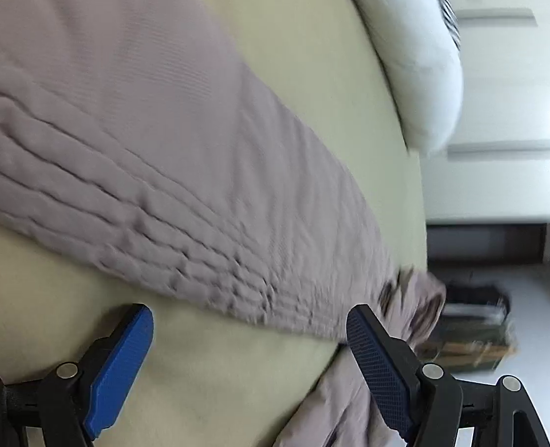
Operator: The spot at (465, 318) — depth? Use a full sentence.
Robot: The camera is separated from the spot at (465, 318) by 87.9 inches.
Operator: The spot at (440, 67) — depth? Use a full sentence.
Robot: The camera is separated from the spot at (440, 67) by 27.8 inches.
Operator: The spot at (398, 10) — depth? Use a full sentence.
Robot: The camera is separated from the spot at (398, 10) by 21.8 inches.
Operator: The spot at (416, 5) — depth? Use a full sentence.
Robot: The camera is separated from the spot at (416, 5) by 22.3 inches.
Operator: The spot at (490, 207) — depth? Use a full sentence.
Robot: The camera is separated from the spot at (490, 207) by 75.3 inches.
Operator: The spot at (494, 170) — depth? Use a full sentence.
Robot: The camera is separated from the spot at (494, 170) by 70.2 inches.
